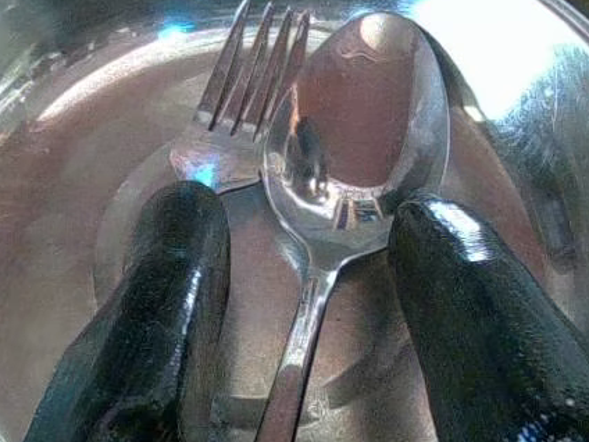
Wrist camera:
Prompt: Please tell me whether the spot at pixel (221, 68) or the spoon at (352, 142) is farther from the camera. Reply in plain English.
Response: The spot at pixel (221, 68).

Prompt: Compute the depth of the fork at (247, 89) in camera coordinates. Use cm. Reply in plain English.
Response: Roughly 14.8 cm.

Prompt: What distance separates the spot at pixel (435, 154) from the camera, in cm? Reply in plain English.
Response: I'd estimate 13.4 cm.

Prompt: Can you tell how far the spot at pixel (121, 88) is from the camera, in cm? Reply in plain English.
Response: 15.0 cm.

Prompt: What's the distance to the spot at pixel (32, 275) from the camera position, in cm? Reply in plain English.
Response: Looks like 12.6 cm.

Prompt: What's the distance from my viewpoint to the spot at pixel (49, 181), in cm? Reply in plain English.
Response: 13.8 cm.

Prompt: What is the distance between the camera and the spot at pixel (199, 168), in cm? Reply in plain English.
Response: Roughly 13.6 cm.

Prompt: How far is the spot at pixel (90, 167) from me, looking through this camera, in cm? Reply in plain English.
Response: I'd estimate 14.3 cm.

